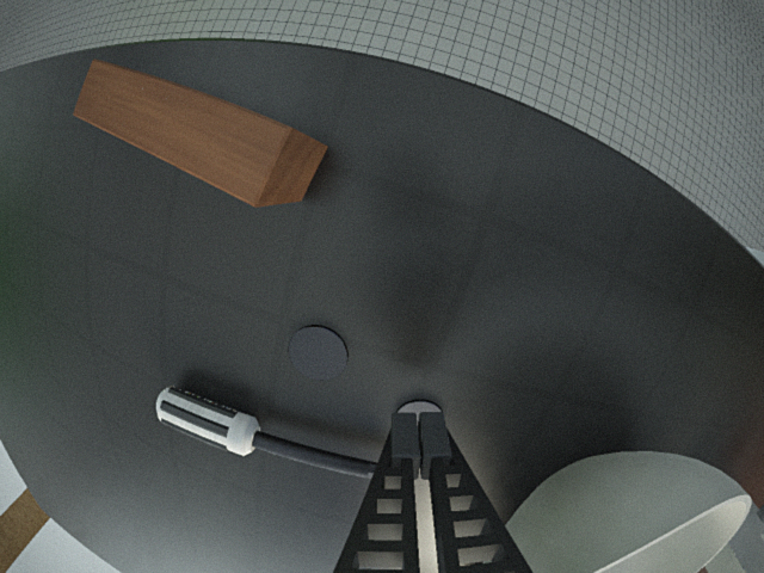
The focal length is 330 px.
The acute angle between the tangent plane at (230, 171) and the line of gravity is 90°.
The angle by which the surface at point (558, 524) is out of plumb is 19°.
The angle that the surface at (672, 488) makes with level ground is 79°.
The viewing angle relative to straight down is 17°.
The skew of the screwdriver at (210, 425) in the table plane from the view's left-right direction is 13°.
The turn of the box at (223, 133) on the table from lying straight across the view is 28°.
